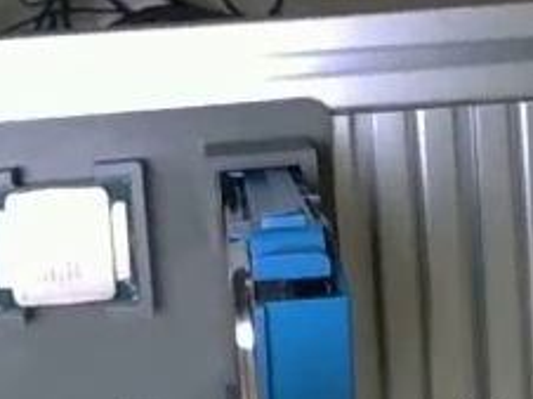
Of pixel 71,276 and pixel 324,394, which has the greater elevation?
Pixel 324,394
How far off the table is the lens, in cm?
35.4 centimetres
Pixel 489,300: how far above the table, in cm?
0.0 centimetres
